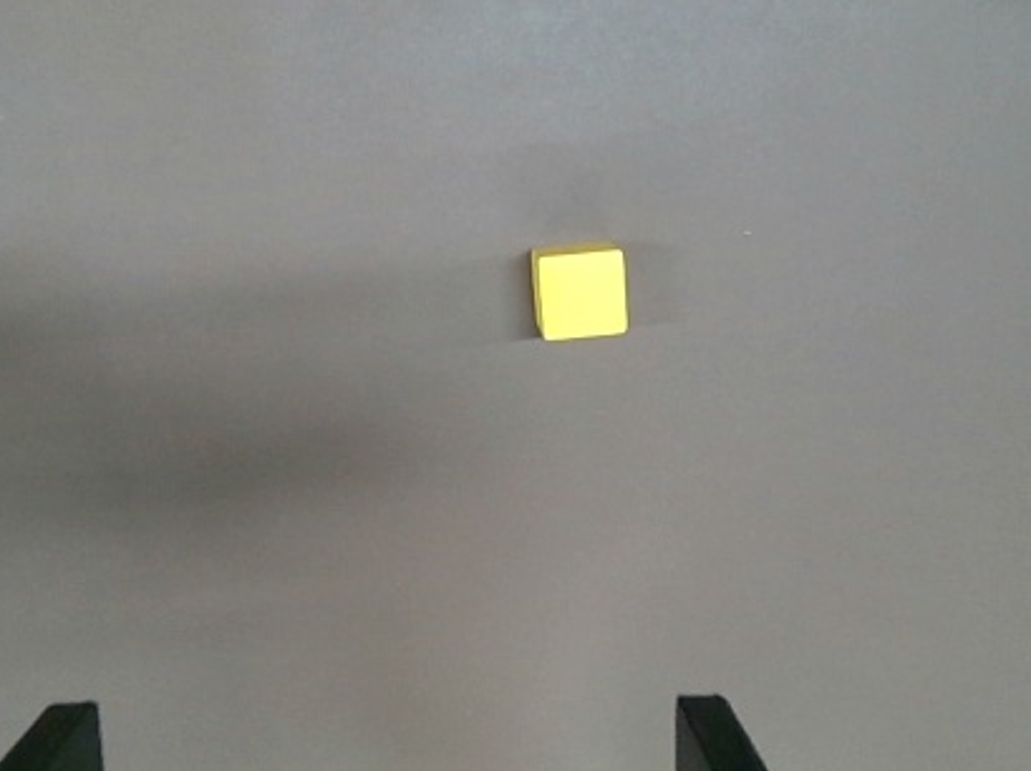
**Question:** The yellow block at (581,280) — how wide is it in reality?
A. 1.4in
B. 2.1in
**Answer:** B

